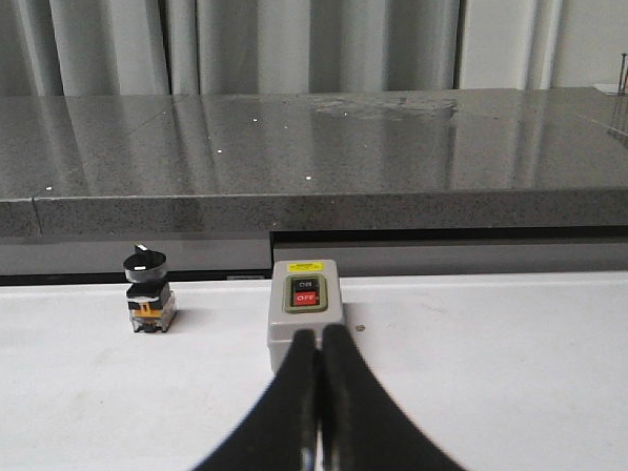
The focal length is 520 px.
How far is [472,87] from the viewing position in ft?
3.486

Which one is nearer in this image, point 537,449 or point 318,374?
point 318,374

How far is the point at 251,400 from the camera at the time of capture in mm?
380

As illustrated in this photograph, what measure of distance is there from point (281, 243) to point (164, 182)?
13.5 cm

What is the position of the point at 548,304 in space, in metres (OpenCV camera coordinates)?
(0.217, 0.064, 0.481)

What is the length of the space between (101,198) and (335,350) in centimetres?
44.9

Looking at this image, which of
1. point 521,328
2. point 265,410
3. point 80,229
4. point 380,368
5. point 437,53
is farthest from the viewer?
point 437,53

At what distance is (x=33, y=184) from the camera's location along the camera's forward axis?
0.535 metres

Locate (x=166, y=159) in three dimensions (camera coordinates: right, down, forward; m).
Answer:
(-0.174, -0.090, 0.615)

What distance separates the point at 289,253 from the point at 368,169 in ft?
0.420

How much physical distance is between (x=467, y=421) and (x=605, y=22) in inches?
38.20

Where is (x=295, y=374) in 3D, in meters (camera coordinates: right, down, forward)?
(-0.003, 0.024, 0.090)

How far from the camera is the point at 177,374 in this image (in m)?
0.406

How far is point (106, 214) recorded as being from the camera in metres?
0.501

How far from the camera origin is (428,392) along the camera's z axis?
38.0 centimetres

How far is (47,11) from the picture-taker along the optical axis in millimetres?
1018

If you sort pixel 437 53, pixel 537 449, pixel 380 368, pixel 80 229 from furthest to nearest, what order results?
pixel 437 53 → pixel 80 229 → pixel 380 368 → pixel 537 449

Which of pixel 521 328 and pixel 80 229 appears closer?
pixel 521 328

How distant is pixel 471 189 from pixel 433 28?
657 mm

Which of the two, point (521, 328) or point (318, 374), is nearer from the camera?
point (318, 374)

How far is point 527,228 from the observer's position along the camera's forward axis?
0.522m

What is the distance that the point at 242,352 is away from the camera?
42.9 centimetres

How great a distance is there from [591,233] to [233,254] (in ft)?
1.198
